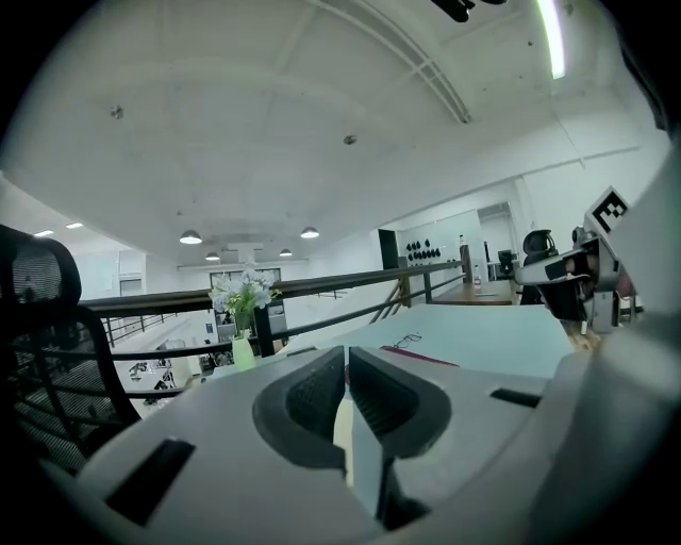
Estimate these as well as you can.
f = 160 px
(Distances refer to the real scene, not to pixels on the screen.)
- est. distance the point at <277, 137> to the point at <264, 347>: 10.3 feet
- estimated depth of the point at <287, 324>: 22.2 feet
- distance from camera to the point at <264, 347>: 2.0 feet
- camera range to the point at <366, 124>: 7.0 feet
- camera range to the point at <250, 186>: 10.1 feet
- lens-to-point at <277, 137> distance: 7.1 feet
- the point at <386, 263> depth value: 15.0 feet
